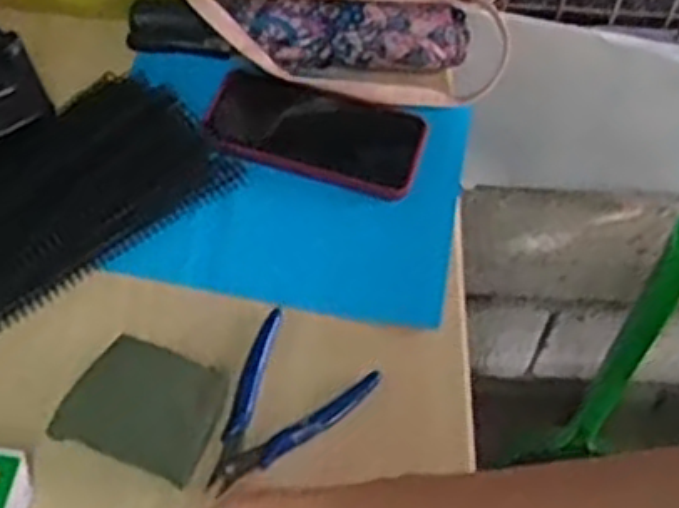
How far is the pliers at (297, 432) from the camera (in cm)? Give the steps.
Edges: (208, 488), (379, 373)
Physical size across the view ≈ 13.1 cm
Apparent size = sqrt((379 - 208)^2 + (488 - 373)^2) = 206 px
Focal length ≈ 1010 px
Distance = focal length * physical size / apparent size = 1010 * 13.1 / 206 = 64.2 cm
